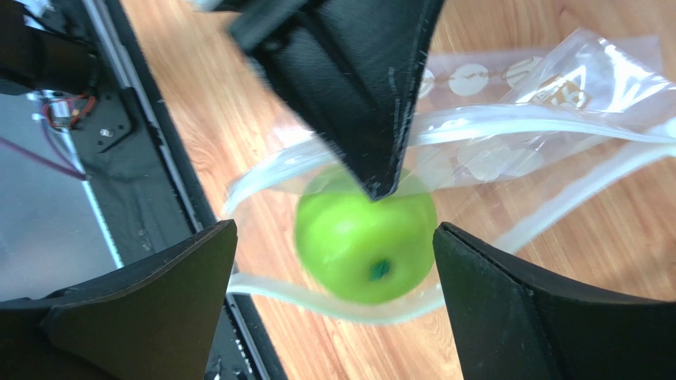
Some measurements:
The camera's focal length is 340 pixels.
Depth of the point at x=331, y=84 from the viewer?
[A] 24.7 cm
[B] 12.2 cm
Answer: B
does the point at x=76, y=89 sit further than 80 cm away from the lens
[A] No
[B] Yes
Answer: A
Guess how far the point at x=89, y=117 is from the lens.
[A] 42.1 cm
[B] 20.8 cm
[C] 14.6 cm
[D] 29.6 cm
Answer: A
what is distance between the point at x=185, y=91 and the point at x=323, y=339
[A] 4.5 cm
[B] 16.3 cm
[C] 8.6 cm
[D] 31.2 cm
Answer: D
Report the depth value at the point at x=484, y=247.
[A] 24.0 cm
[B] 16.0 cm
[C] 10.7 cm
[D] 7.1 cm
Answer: C
